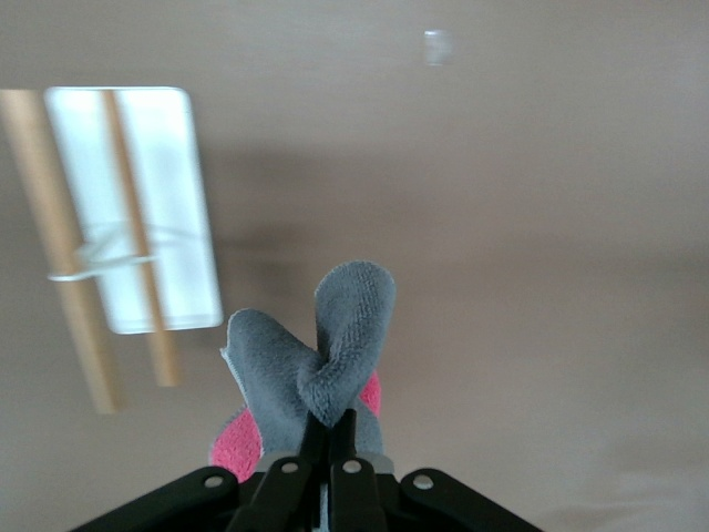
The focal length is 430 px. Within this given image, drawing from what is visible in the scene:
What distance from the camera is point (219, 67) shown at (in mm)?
371

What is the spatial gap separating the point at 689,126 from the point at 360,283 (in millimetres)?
495

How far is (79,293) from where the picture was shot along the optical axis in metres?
0.299

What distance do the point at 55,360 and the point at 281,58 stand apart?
15.32 inches

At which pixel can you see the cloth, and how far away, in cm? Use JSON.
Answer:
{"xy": [331, 350], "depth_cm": 16.6}

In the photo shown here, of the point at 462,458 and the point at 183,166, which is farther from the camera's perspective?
the point at 462,458

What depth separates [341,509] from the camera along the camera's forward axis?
0.094 metres

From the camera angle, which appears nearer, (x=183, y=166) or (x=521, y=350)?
(x=183, y=166)

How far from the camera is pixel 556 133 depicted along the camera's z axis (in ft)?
1.475

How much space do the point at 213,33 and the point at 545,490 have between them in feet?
2.563

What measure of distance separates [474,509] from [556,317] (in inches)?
20.01

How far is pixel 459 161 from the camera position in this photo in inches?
17.46

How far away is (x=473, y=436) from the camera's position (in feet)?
2.011

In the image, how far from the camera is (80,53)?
13.77 inches

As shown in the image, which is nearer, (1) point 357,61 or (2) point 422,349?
(1) point 357,61

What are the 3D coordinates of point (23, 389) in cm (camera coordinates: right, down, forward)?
(-36.3, 12.9, 46.2)

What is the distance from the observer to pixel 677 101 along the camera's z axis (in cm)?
45.9

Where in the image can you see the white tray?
[145,210]

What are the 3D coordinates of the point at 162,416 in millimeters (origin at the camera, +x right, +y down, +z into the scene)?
(-233, 173, 507)
